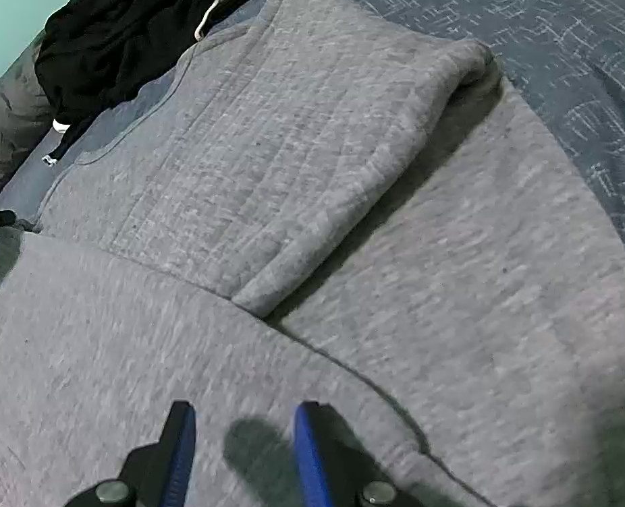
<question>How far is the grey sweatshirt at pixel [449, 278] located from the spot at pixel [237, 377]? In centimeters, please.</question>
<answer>It's about 7.6 centimeters.</answer>
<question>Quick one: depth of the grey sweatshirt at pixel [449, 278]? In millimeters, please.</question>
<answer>The grey sweatshirt at pixel [449, 278] sits about 122 millimeters away.</answer>
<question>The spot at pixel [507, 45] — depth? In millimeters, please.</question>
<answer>Somewhere near 165 millimeters.</answer>
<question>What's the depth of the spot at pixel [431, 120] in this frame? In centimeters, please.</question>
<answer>Estimated at 13.9 centimeters.</answer>
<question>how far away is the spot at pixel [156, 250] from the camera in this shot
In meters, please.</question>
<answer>Looks like 0.202 meters.</answer>
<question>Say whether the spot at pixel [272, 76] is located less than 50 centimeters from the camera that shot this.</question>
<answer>Yes.</answer>
